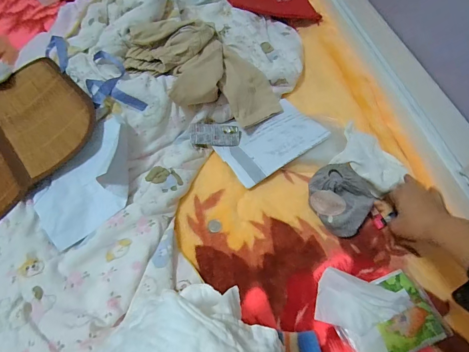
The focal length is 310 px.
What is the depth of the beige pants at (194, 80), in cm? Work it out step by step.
Edge pixels: (135, 26), (268, 117)
Real span: about 33.2 cm
Apparent span = sqrt((268 - 135)^2 + (117 - 26)^2) = 161 px
Depth = focal length * real span / apparent span = 310 * 33.2 / 161 = 63.9 cm
